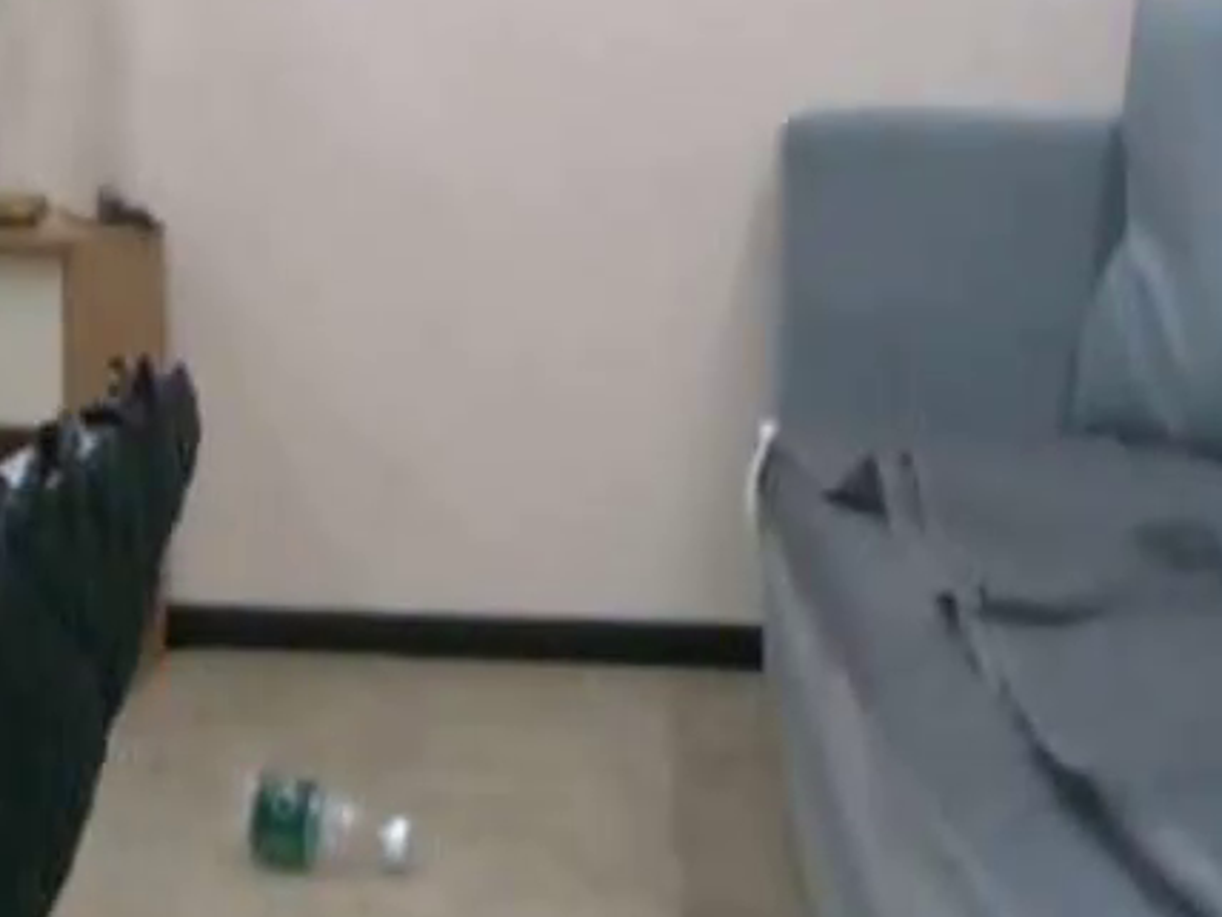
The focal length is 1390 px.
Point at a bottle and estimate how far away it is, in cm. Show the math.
Position in the image: (304, 829)
Endpoints: (245, 818), (410, 838)
Apparent size = sqrt((410 - 245)^2 + (838 - 818)^2) = 166 px
True size ≈ 15.9 cm
Distance = focal length * true size / apparent size = 1390 * 15.9 / 166 = 133.1 cm
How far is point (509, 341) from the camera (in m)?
1.923
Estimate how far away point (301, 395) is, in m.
1.922
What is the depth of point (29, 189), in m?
1.893
